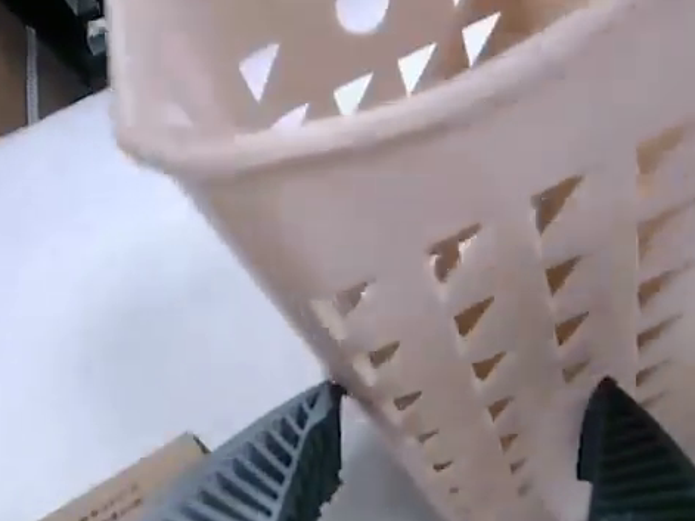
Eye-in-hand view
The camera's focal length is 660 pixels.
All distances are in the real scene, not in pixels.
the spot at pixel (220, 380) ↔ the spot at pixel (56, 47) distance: 1245 millimetres.
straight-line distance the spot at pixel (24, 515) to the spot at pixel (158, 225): 125 millimetres.
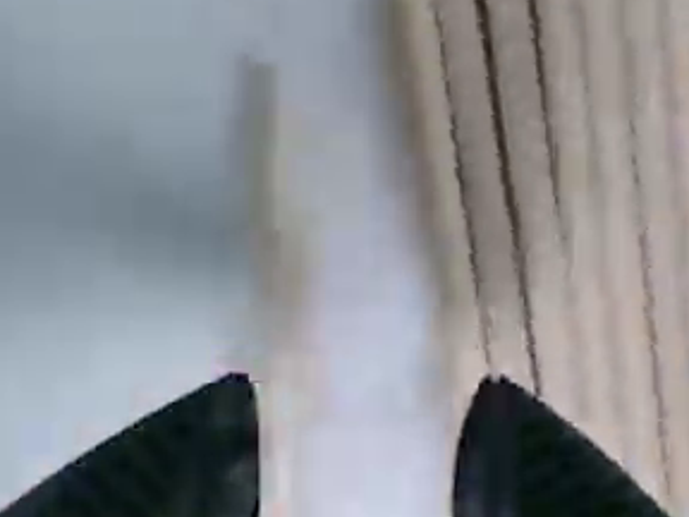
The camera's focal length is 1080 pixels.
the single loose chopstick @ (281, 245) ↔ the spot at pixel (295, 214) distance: 5 millimetres.
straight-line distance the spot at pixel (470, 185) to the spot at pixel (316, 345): 33 millimetres.
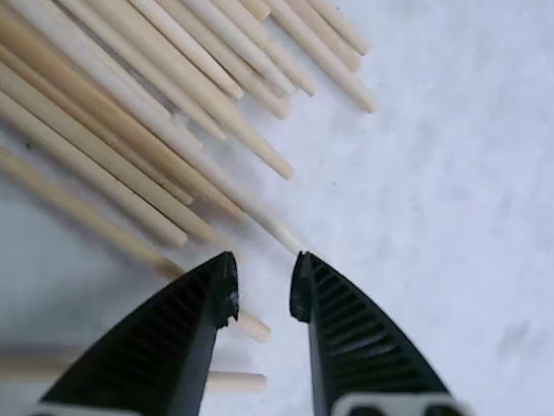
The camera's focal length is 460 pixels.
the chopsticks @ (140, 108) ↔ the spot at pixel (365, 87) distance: 81 millimetres.
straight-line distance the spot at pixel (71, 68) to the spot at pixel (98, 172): 29 millimetres.
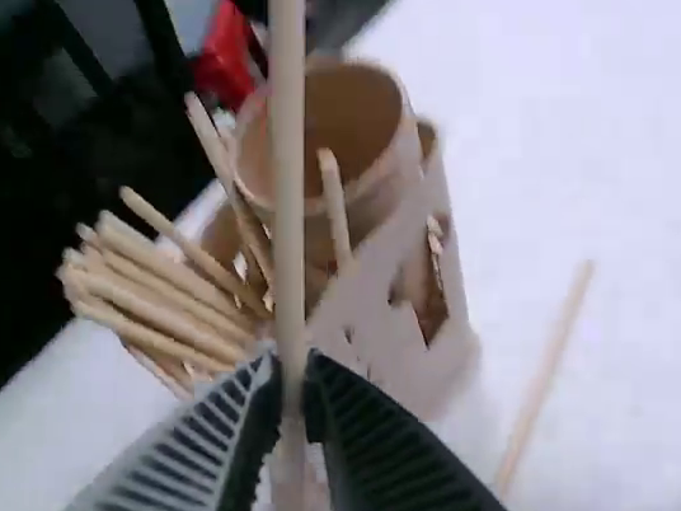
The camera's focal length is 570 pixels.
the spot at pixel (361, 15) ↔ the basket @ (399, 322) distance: 2051 millimetres.
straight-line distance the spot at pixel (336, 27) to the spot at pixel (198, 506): 2206 millimetres.
